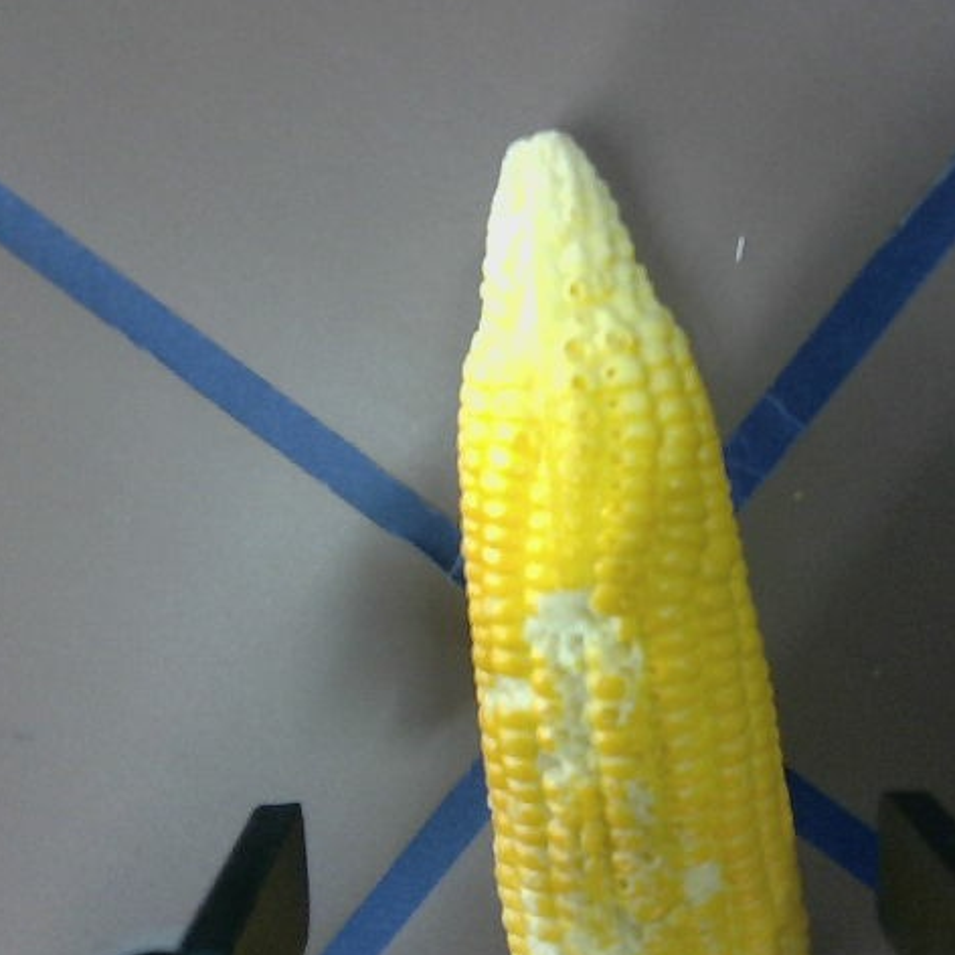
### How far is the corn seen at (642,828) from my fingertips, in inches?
0.9

